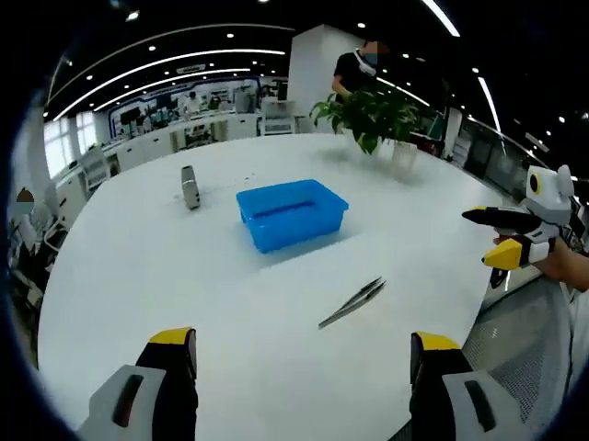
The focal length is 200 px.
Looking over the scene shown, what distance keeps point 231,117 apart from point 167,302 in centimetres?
263.9

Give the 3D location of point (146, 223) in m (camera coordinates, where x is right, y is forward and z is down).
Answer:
(-0.350, 0.322, -0.033)

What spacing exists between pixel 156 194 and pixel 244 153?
0.376 metres

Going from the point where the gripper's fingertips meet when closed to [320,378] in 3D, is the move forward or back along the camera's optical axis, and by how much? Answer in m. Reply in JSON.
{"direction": "forward", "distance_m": 0.047}

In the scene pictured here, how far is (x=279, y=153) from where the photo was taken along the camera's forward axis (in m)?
0.686

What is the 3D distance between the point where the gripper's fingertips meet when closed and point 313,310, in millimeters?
116

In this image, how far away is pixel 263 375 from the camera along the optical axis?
16.0 cm

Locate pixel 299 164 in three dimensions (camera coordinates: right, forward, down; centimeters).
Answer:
(-1.8, 60.4, -24.2)

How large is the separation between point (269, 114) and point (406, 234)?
2738 mm

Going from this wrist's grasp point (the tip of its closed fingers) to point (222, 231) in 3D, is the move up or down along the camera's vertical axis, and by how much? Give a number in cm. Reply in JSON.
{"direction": "up", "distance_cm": 7.2}

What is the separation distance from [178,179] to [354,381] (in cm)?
65.0

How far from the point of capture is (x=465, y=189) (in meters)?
0.722

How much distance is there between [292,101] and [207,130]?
231.9 cm

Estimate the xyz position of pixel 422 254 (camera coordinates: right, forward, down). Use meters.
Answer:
(0.224, 0.320, 0.031)

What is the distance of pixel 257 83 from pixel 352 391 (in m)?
5.870

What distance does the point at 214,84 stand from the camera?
11.187ft

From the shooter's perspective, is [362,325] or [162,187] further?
[162,187]

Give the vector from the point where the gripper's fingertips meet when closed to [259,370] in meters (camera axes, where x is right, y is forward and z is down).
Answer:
(-0.050, 0.048, 0.079)

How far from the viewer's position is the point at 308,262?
0.288 m

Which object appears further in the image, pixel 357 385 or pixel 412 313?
pixel 412 313

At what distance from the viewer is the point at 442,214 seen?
18.07 inches

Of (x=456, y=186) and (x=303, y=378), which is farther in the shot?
(x=456, y=186)

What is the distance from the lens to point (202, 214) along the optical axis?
358 mm

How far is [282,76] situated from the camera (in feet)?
12.892

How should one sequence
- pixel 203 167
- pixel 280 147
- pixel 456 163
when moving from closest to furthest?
pixel 203 167, pixel 280 147, pixel 456 163

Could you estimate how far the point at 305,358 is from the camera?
0.179 m

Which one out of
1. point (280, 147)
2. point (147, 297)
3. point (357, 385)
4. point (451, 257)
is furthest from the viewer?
point (280, 147)
